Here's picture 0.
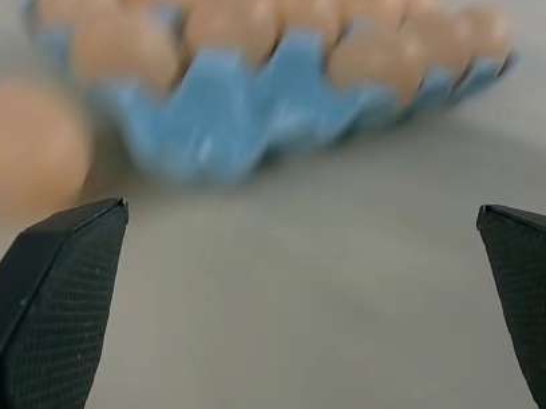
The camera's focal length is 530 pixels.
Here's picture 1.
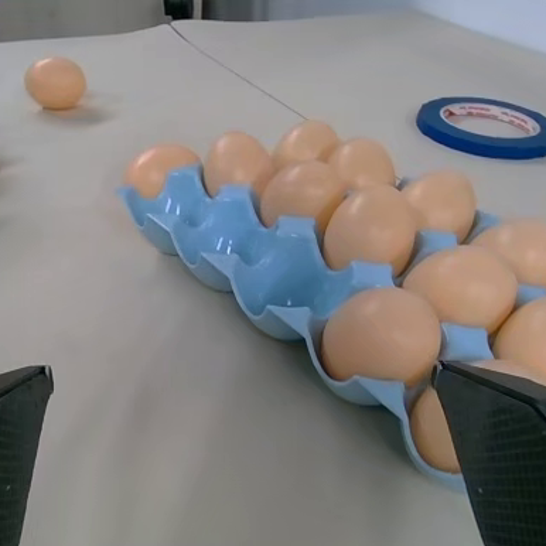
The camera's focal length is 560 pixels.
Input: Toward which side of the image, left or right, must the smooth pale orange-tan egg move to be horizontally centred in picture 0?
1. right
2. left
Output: 1
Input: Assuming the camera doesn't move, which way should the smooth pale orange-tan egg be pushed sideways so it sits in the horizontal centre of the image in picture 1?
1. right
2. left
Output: 2
